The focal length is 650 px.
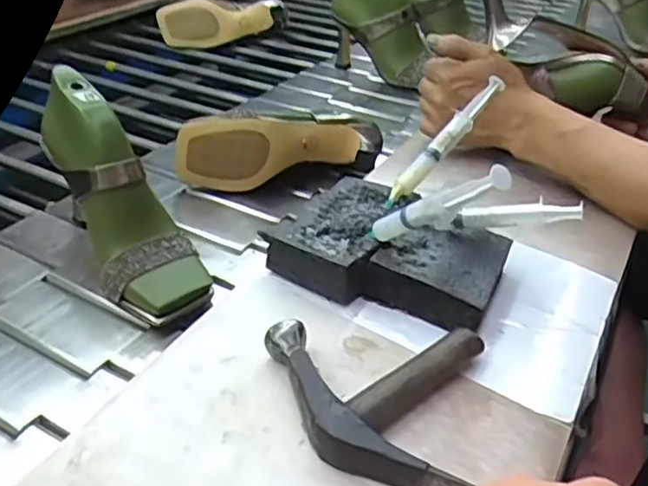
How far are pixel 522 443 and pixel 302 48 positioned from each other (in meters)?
0.964

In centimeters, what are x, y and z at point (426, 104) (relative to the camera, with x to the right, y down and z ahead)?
(10.7, -14.5, 68.1)

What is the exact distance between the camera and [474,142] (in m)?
0.677

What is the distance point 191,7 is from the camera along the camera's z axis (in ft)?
3.781

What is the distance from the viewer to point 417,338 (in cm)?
45.5

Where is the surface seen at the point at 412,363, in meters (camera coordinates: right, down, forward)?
(0.055, 0.075, 0.406)

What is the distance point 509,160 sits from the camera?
0.674m

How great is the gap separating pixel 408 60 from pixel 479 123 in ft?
1.340

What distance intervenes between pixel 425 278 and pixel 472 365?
0.067 m

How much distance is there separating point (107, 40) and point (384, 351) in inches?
38.80

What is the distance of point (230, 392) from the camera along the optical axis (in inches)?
15.93

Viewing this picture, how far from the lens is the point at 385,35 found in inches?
40.41

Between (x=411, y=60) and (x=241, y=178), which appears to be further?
(x=411, y=60)

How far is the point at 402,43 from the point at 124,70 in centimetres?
45.2

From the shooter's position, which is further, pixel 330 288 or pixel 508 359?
pixel 330 288

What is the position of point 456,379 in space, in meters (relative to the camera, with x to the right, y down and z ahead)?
(0.086, 0.088, 0.423)

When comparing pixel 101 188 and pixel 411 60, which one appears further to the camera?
pixel 411 60

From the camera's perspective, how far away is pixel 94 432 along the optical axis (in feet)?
1.236

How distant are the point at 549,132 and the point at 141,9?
97.1 centimetres

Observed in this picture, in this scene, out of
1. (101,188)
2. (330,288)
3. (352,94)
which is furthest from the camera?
(352,94)

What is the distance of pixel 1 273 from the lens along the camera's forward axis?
1.943 ft

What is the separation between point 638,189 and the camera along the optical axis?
0.563 m

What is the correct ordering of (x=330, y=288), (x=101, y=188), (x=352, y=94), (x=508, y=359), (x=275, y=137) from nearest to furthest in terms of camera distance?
(x=508, y=359), (x=330, y=288), (x=101, y=188), (x=275, y=137), (x=352, y=94)
